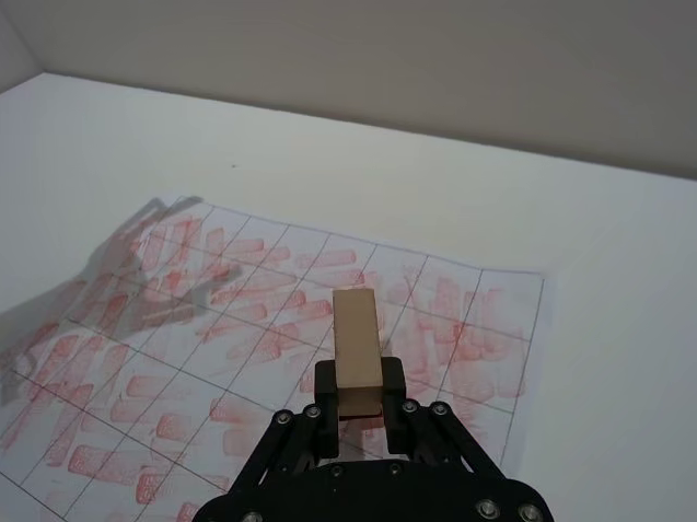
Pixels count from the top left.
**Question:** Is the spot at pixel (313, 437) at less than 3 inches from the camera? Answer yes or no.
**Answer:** no

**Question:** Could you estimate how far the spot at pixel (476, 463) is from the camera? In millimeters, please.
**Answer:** It's roughly 124 millimeters from the lens.

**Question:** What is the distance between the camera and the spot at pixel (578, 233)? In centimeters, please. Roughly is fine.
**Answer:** Estimated at 25 centimeters.

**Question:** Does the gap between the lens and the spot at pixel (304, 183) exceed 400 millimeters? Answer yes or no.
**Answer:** no

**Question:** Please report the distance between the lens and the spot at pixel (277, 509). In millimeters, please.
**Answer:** Around 99 millimeters.

